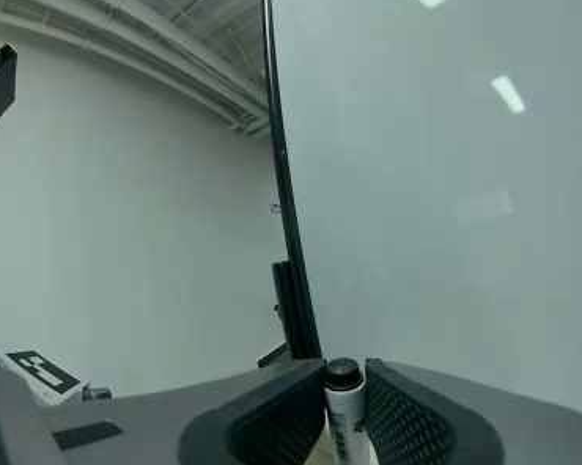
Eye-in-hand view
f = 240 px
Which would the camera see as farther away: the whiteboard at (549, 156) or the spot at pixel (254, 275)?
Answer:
The spot at pixel (254, 275)
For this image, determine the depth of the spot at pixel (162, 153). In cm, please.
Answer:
157.8 cm
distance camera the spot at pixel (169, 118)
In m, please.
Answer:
1.656 m
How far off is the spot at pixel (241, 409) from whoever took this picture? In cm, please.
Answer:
6.6 cm
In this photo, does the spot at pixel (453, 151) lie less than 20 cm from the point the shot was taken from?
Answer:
Yep
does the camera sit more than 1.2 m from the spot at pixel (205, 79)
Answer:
Yep
